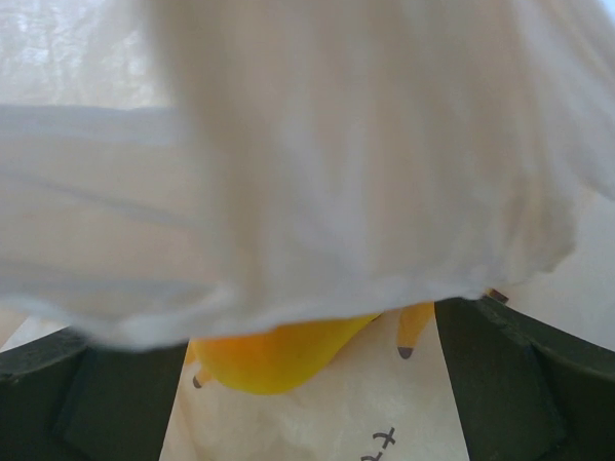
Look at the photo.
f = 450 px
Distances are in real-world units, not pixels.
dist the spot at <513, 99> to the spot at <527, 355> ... 5.4 in
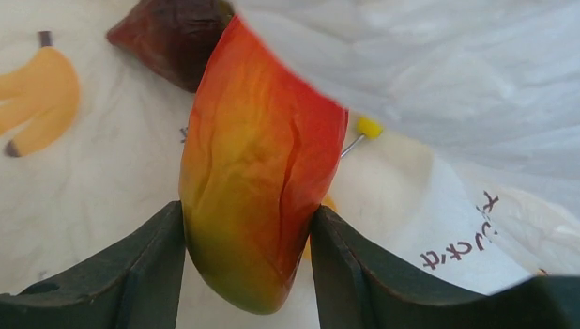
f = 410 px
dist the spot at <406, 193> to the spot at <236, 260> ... 4.8 in
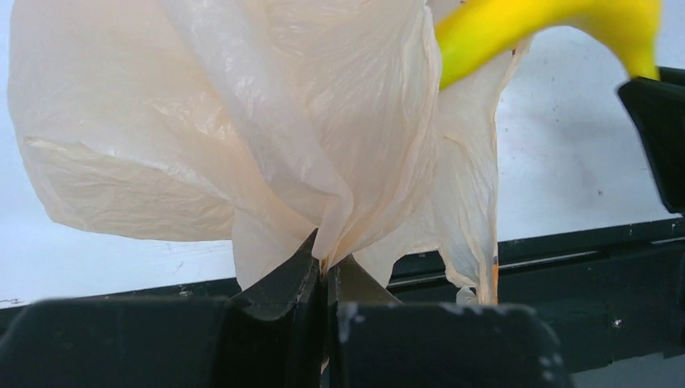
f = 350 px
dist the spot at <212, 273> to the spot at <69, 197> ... 4.7 in
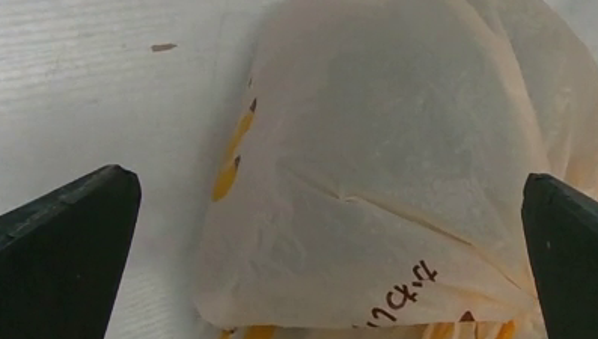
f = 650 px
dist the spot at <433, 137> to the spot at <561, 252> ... 4.3 in
